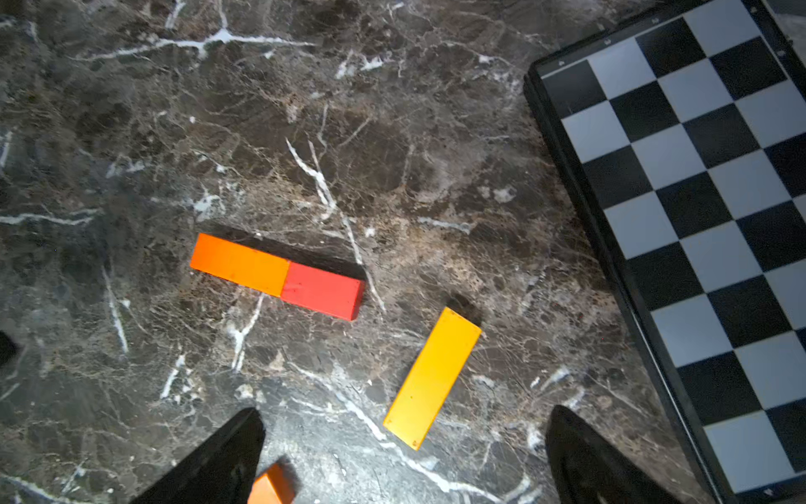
### Jaw opening for the yellow block at 431,376 (cm)? Use a full sentence.
The span of the yellow block at 431,376 from edge to edge is 3.0 cm.

### The black-and-grey checkered board at 697,175 is how far from the yellow block at 431,376 (cm)? Use a full sentence.
A string stretched from the yellow block at 431,376 to the black-and-grey checkered board at 697,175 would measure 20.7 cm.

### The yellow block at 431,376 length (cm)? Use a full sentence.
Judging from the image, the yellow block at 431,376 is about 9.0 cm long.

